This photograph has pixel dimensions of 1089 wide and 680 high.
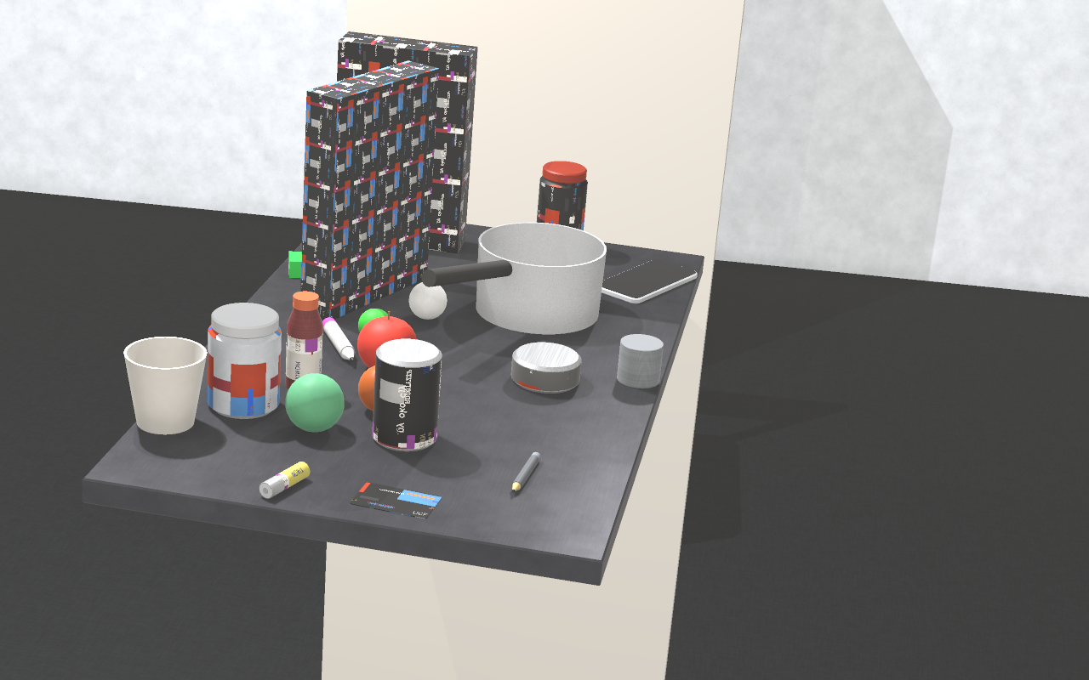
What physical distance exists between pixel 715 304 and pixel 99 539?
2013mm

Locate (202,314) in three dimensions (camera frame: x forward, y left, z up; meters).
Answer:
(4.917, 0.862, 0.063)

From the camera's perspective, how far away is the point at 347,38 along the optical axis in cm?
271.2

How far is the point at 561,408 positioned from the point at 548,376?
47mm

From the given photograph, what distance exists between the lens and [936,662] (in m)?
3.64

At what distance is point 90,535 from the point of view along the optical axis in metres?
3.84

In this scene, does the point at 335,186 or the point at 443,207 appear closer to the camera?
the point at 335,186

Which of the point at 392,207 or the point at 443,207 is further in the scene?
the point at 443,207

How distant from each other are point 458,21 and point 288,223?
2.80m

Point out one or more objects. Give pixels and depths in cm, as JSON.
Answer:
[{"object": "card", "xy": [396, 500], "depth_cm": 207.9}, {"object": "ball", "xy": [427, 301], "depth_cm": 252.4}]

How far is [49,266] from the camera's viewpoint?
5.14 m

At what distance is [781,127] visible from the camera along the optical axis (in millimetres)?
5418

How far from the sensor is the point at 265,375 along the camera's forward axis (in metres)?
2.22

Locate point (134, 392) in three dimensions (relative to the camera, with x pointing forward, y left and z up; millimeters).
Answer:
(2169, 456, -58)

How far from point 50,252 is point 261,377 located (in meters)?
3.19

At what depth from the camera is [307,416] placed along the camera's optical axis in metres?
2.18

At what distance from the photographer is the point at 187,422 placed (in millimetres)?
2192

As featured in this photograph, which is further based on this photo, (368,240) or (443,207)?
(443,207)
